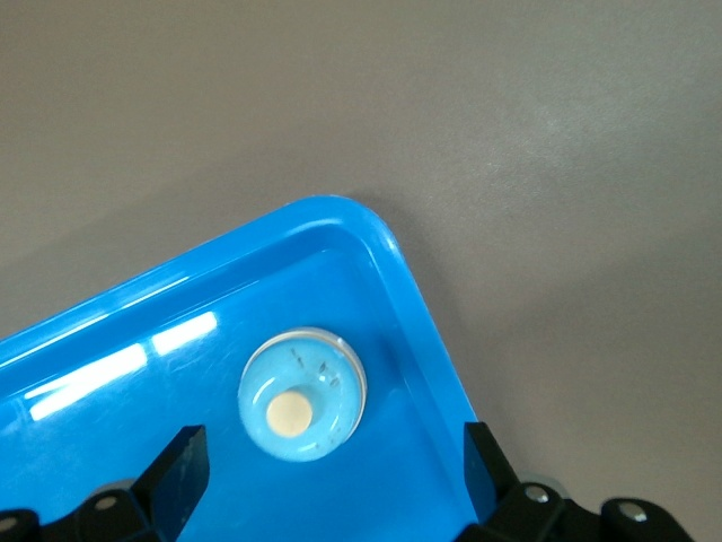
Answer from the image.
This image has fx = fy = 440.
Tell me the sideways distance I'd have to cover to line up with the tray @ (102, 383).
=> left: 13.4 centimeters
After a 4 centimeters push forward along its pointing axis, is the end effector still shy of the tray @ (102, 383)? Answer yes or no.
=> yes
